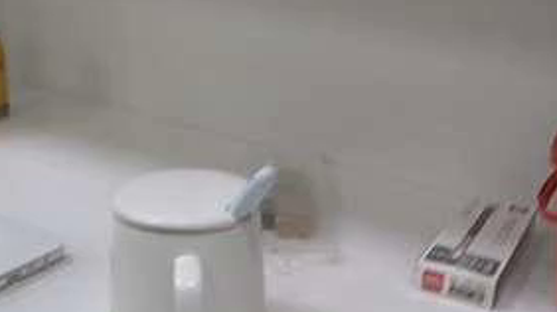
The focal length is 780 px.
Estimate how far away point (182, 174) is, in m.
0.463
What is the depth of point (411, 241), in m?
0.615
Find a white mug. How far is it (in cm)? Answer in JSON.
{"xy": [186, 283], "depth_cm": 38.6}
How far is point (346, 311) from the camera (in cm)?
51.3
